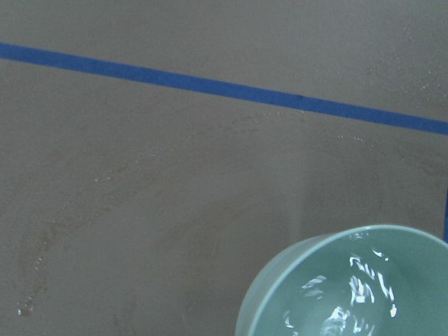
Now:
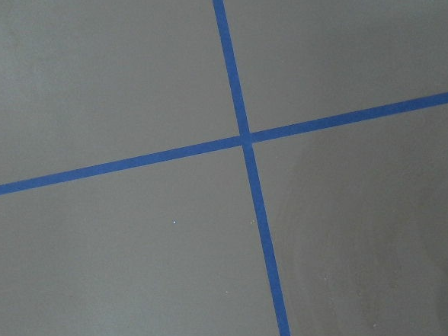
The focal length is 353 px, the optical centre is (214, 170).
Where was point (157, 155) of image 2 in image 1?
out of view
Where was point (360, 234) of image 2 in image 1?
[10, 226]
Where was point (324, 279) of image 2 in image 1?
out of view
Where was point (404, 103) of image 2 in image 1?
[139, 70]
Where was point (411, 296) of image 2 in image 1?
[50, 335]
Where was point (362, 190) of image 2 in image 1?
[37, 164]
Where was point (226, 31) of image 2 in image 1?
out of view
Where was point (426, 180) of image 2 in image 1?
[129, 180]
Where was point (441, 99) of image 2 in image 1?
[187, 84]
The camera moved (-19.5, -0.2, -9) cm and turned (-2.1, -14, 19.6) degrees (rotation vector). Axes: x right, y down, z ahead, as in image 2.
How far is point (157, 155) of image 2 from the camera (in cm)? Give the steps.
Match in image 1: out of view, so can't triangulate
Depth ≈ 35.9 cm
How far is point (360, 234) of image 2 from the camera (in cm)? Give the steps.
Match in image 1: (10, 226)
Lens distortion: small
Corrected for the turn = (10, 226) rotated by (2.1, 14, -19.6) degrees = (137, 253)
Shift in x = 137 − 360 = -223 px
Pixels from centre = 137 − 214 = -77 px
Depth = (focal length × move right − pixels from centre × move ahead) ÷ shift = (353 × (-19.5) − (-77) × (-9)) ÷ (-223) = (-6883.5 − 693) ÷ (-223) = -7576.5 ÷ (-223) = 34.0 cm
